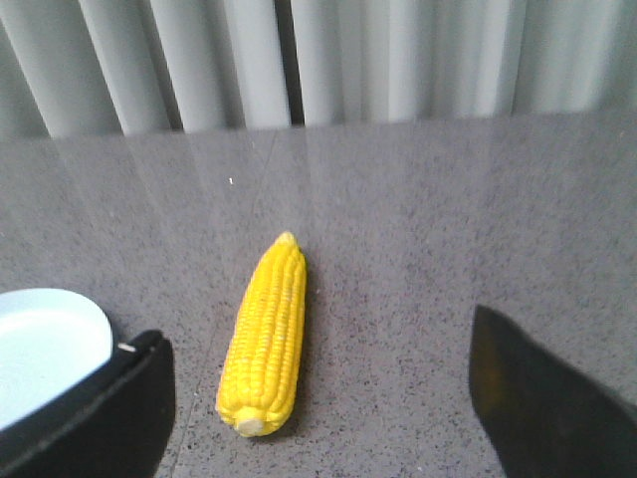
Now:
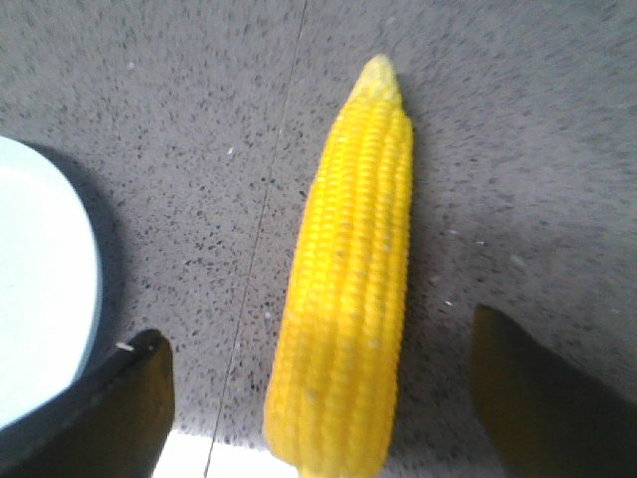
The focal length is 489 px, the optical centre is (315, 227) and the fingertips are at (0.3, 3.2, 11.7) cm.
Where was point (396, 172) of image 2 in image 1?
[294, 272]
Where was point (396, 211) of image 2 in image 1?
[294, 287]
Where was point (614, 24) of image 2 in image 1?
[414, 219]
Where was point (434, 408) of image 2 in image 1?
[328, 406]
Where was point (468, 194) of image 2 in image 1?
[343, 297]
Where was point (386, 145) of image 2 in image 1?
[289, 260]
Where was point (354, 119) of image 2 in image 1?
[272, 251]
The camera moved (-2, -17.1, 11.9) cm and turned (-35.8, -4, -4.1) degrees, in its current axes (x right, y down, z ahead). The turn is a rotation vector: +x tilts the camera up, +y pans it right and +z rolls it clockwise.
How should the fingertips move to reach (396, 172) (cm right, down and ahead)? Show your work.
Same point in image 1: (294, 272)
Lens distortion: small
Without the rotation = (294, 272) rotated by (35.8, 4, 4.1) degrees = (338, -62)
Shift in y = -62 - 172 = -234 px
Pixels from centre = -62 - 227 = -289 px
Depth = (focal length * move down - pixels from centre * move ahead) / shift = (489 * (-17.1) - (-289) * 11.9) / (-234) = (-8361.9 - (-3439.1)) / (-234) = -4922.8 / (-234) = 21.0 cm
Right of the camera = (x - centre x) * depth / focal length = (396 - 315) * 21.0 / 489 = 3.5 cm
Down from the camera = (y - centre y) * depth / focal length = (172 - 227) * 21.0 / 489 = -2.4 cm
From the fingertips = (right, down, depth) - fingertips = (3.5, -2.4, 21.0) - (0.3, 3.2, 11.7) = (3.2, -5.6, 9.3) cm
Would closing now pinch that exact spot? no
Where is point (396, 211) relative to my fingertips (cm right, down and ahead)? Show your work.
Same point in image 1: (294, 287)
Lens distortion: small
Without the rotation = (294, 287) rotated by (35.8, 4, 4.1) degrees = (336, -42)
Shift in y = -42 - 211 = -253 px
Pixels from centre = -42 - 227 = -269 px
Depth = (focal length * move down - pixels from centre * move ahead) / shift = (489 * (-17.1) - (-269) * 11.9) / (-253) = (-8361.9 - (-3201.1)) / (-253) = -5160.8 / (-253) = 20.4 cm
Right of the camera = (x - centre x) * depth / focal length = (396 - 315) * 20.4 / 489 = 3.4 cm
Down from the camera = (y - centre y) * depth / focal length = (211 - 227) * 20.4 / 489 = -0.7 cm
From the fingertips = (right, down, depth) - fingertips = (3.4, -0.7, 20.4) - (0.3, 3.2, 11.7) = (3.1, -3.9, 8.7) cm
Would closing now pinch that exact spot? no
